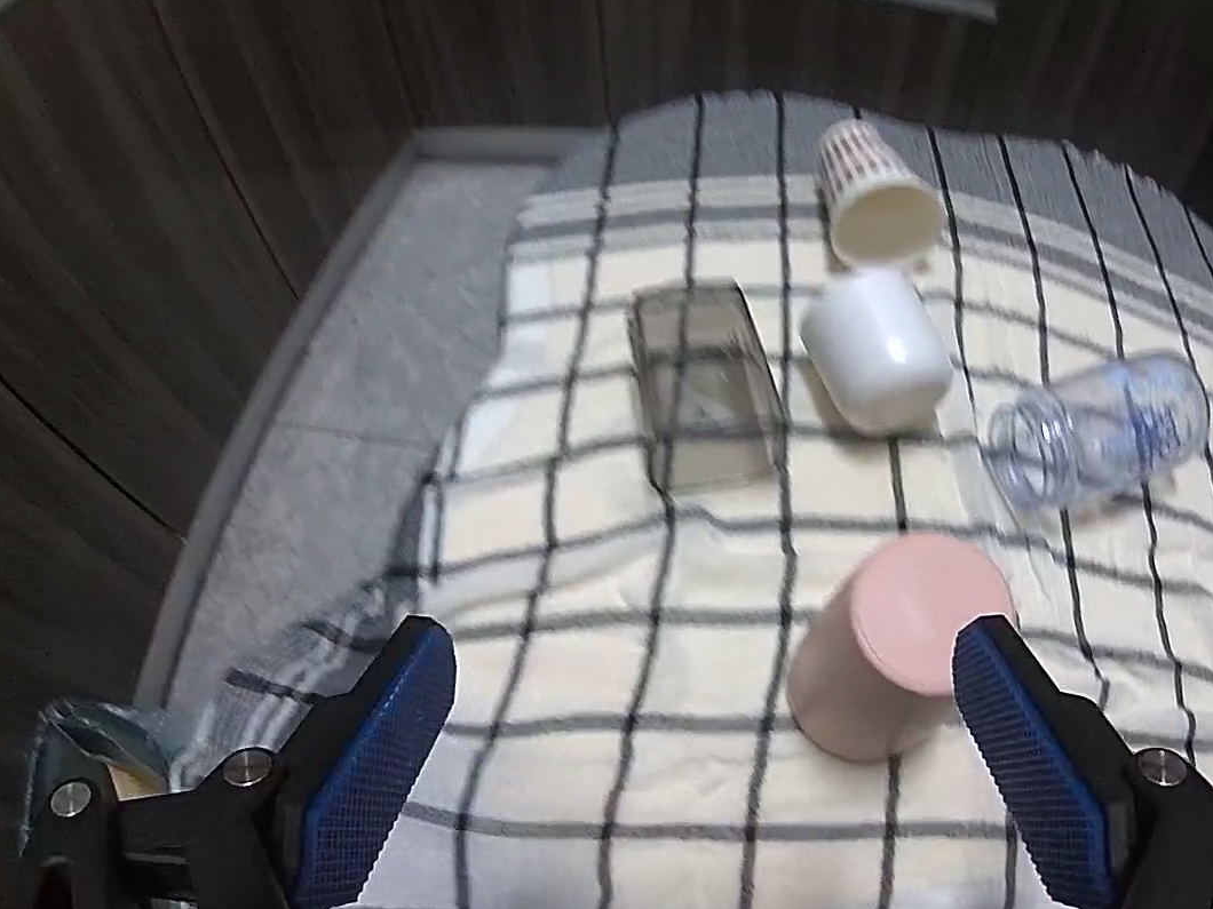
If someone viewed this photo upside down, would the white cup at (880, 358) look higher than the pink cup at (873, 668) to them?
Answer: No.
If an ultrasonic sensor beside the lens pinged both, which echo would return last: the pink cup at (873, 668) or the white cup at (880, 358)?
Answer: The white cup.
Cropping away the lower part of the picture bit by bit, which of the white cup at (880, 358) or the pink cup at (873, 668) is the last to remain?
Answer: The white cup.
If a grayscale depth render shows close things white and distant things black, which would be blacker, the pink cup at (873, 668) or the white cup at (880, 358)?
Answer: The white cup.
